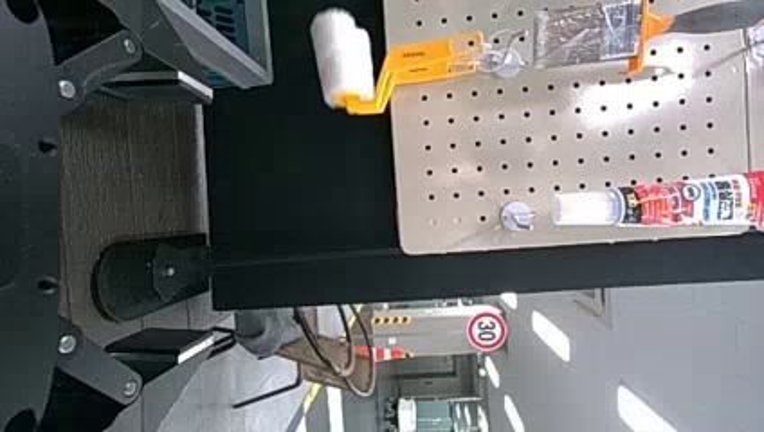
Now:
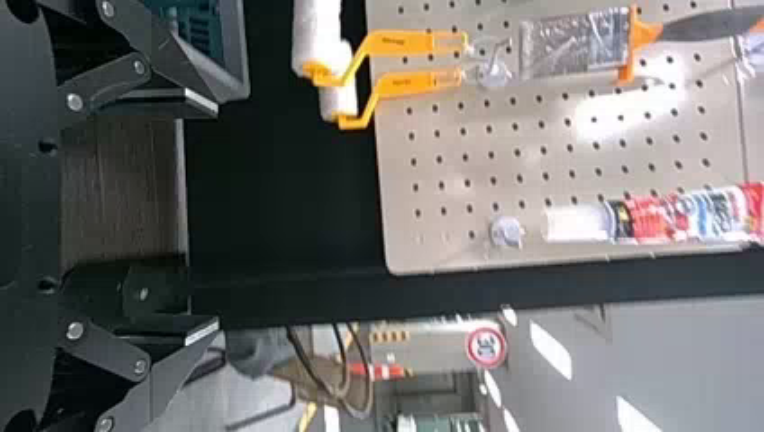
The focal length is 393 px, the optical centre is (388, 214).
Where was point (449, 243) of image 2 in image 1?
[461, 226]
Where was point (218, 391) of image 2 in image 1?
[227, 369]
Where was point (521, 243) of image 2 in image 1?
[531, 227]
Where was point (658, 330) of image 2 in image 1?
[657, 316]
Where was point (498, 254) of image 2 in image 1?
[507, 237]
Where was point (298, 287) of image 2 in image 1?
[314, 267]
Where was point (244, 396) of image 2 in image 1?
[251, 375]
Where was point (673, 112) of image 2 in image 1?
[680, 101]
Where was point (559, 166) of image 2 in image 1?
[568, 153]
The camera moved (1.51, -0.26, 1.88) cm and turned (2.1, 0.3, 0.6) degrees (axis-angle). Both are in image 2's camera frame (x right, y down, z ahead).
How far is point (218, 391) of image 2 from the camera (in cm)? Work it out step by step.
In image 1: (227, 369)
Lens distortion: small
Corrected for the turn = (227, 369) rotated by (-2.1, -0.3, -0.6) degrees = (224, 388)
Parallax in x = 224 - 218 = 6 px, too small to triangulate
Depth by eye ≈ 184.7 cm
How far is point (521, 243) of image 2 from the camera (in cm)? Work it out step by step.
In image 1: (531, 227)
Lens distortion: small
Corrected for the turn = (531, 227) rotated by (-2.1, -0.3, -0.6) degrees = (529, 240)
Parallax in x = 529 - 521 = 8 px, too small to triangulate
Depth by eye ≈ 43.6 cm
